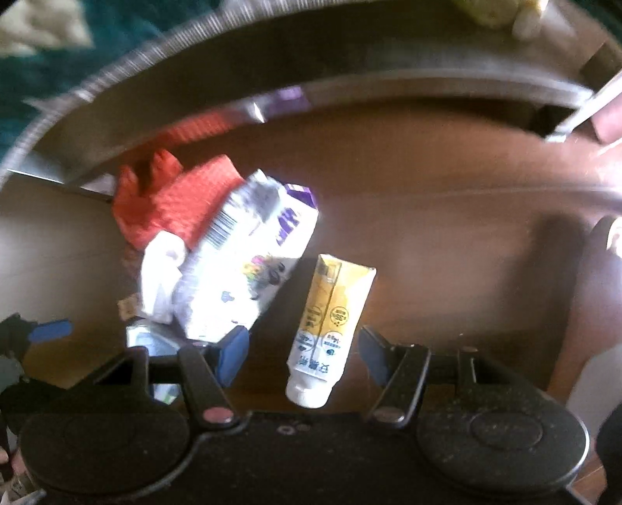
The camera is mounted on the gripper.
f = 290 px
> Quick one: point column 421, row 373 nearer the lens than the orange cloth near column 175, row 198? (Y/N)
Y
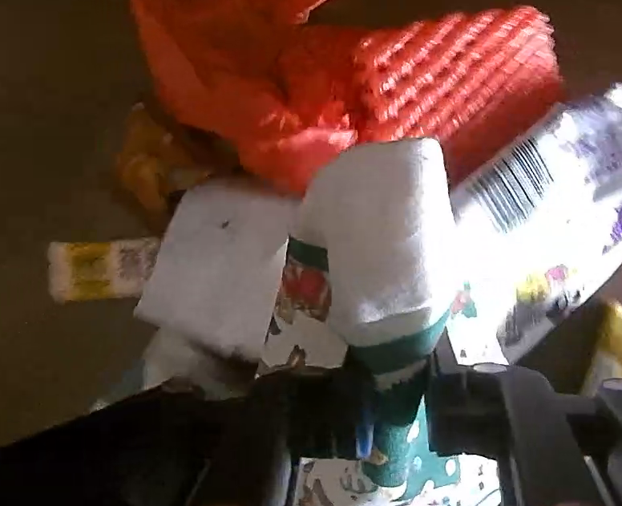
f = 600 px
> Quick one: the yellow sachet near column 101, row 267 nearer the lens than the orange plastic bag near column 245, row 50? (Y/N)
N
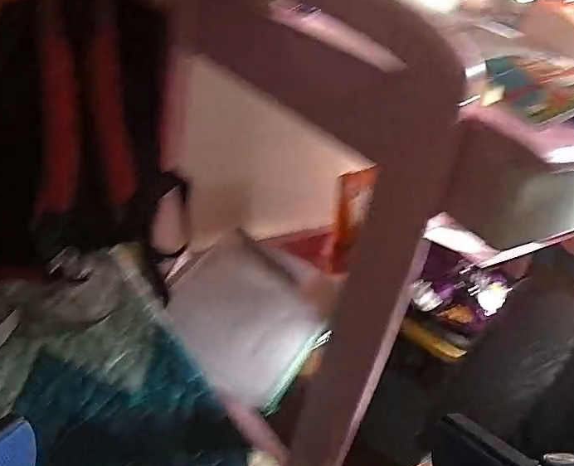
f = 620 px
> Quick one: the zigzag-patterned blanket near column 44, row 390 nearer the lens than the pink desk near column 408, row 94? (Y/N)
N
